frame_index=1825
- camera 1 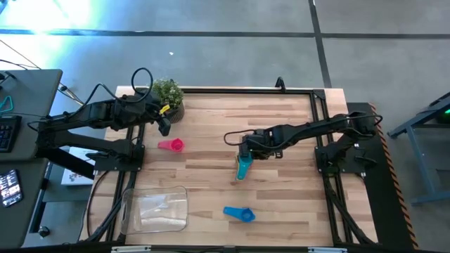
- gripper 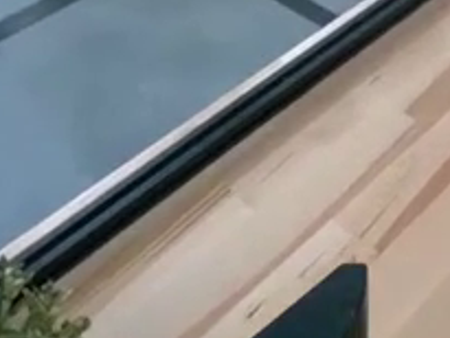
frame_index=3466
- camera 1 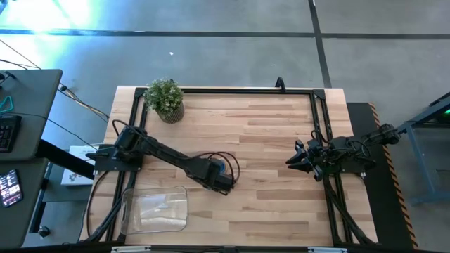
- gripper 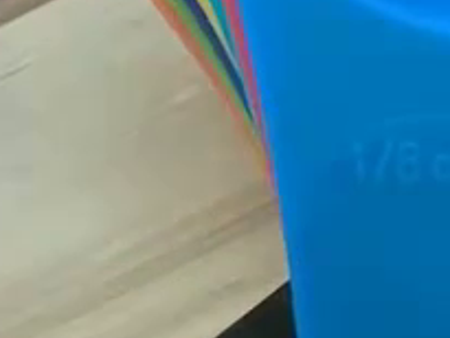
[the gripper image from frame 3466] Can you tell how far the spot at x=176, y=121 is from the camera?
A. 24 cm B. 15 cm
B
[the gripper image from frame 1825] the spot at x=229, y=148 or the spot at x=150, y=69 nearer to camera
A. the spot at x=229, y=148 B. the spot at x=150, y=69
A
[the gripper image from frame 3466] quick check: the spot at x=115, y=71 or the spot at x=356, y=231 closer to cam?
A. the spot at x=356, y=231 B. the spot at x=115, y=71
A
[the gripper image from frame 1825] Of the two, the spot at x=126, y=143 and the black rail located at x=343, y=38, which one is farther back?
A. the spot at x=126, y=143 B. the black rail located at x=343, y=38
A
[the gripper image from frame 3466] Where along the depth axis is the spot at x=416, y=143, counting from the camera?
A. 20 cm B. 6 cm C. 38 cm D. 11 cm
B
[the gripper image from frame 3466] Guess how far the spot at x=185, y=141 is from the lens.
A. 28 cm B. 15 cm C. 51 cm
B
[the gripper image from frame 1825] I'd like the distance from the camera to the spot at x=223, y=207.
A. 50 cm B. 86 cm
A
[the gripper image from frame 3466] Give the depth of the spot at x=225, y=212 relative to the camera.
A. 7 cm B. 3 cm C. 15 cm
C
